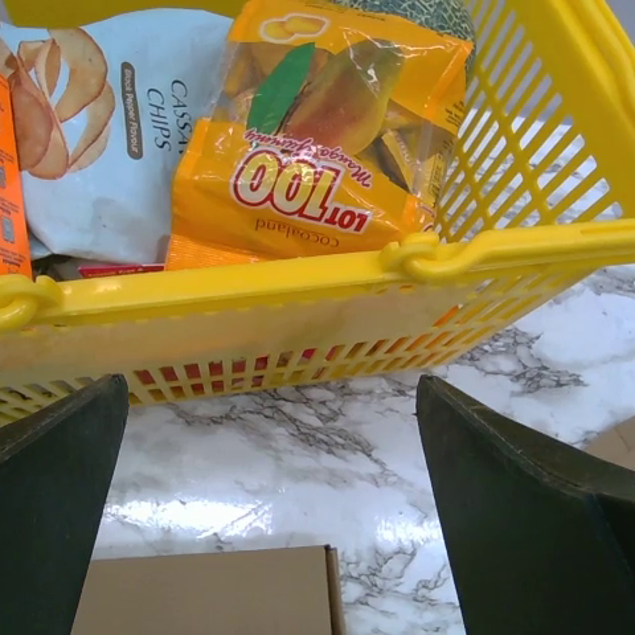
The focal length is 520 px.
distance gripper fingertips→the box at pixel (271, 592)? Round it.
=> 24 centimetres
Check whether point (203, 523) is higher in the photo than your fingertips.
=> no
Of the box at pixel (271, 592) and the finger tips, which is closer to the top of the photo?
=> the finger tips
